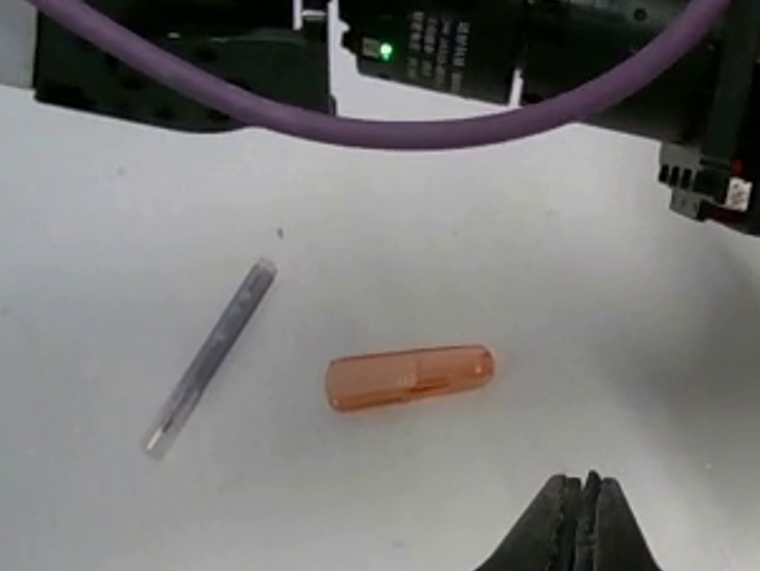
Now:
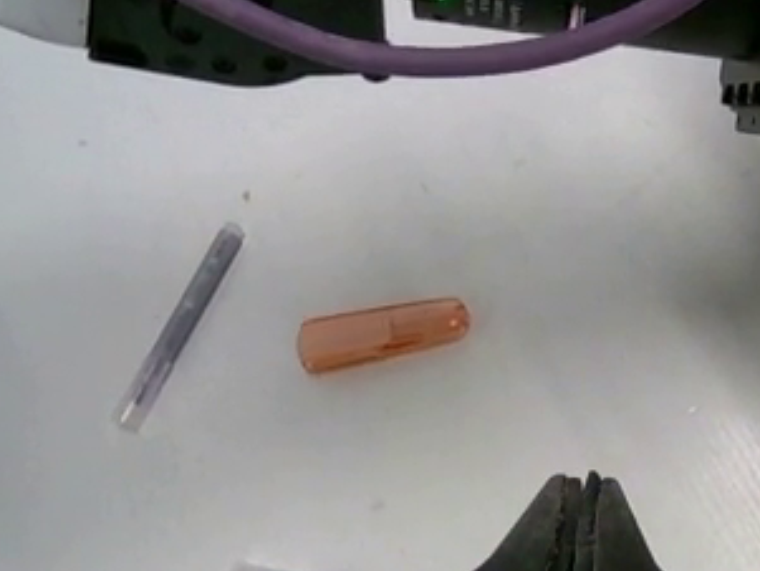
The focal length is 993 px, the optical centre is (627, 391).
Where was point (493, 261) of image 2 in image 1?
[520, 311]
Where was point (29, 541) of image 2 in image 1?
[49, 561]
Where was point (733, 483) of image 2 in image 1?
[745, 541]
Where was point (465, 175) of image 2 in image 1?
[496, 225]
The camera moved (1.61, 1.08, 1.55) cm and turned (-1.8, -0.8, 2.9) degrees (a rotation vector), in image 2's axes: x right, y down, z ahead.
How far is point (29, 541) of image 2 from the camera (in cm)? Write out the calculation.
Match in image 1: (49, 561)
Lens distortion: too large to triangulate
Estimated depth ≈ 48.5 cm
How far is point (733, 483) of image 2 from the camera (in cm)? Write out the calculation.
Match in image 1: (745, 541)
Lens distortion: small
Without the rotation = (745, 541) rotated by (1.8, 0.8, -2.9) degrees = (765, 503)
Disparity in x = 765 - 733 = 32 px
Pixels from centre = 765 - 627 = 138 px
Depth = (focal length · move right - pixels from centre · move ahead) / disparity = (993 · 1.61 - 138 · 1.55) / 32 = (1598.73 - 213.9) / 32 = 1384.83 / 32 = 43.3 cm
